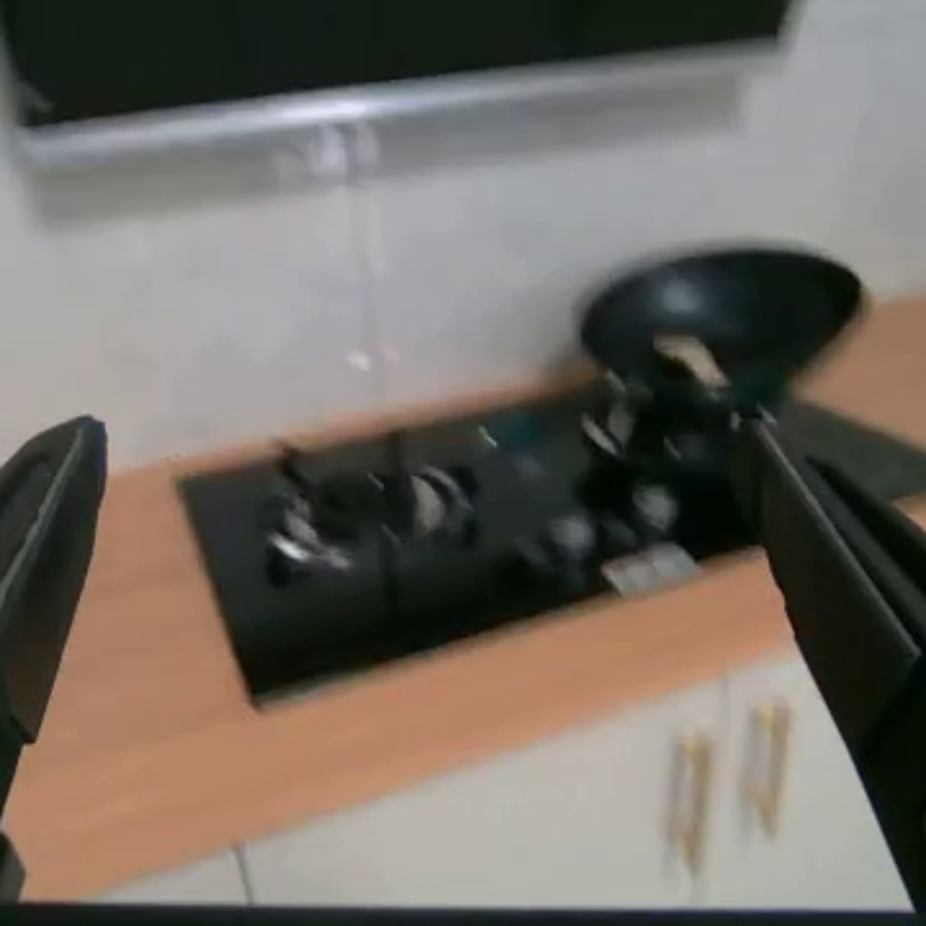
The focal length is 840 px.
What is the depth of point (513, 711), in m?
0.595
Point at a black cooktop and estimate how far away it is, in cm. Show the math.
Pixel: (397, 541)
Edge pixels: (217, 592), (633, 473)
Apparent size = √((633 - 217)² + (592 - 473)²) = 433 px
Actual size ≈ 42.4 cm
Distance from the camera = focal length × actual size / apparent size = 840 × 42.4 / 433 = 82.3 cm
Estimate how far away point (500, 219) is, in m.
0.988
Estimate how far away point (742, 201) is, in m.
1.075
